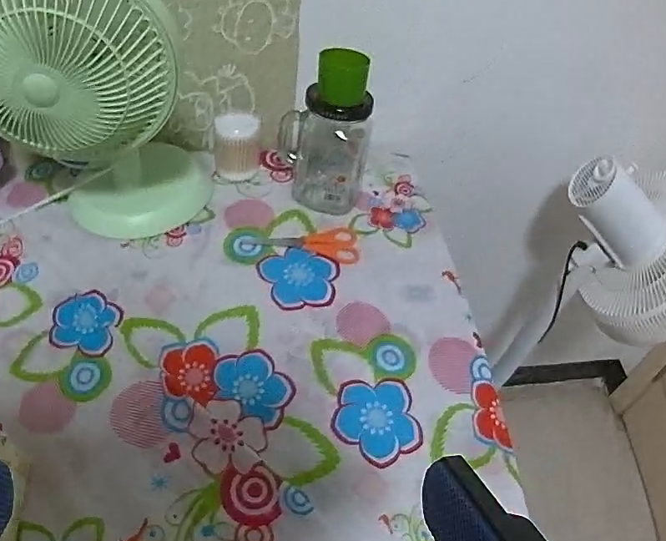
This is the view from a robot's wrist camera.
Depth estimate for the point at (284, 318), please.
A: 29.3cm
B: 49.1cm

B: 49.1cm

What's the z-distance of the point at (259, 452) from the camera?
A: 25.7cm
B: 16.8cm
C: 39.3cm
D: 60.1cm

C: 39.3cm

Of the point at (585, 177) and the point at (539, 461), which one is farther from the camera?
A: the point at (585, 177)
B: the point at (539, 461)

B: the point at (539, 461)

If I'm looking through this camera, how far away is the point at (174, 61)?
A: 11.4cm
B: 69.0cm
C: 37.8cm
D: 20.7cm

C: 37.8cm

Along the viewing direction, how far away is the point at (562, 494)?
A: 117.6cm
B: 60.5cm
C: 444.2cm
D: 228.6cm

A: 117.6cm

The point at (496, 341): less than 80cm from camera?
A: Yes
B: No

B: No

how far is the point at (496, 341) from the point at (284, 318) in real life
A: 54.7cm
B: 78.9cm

B: 78.9cm

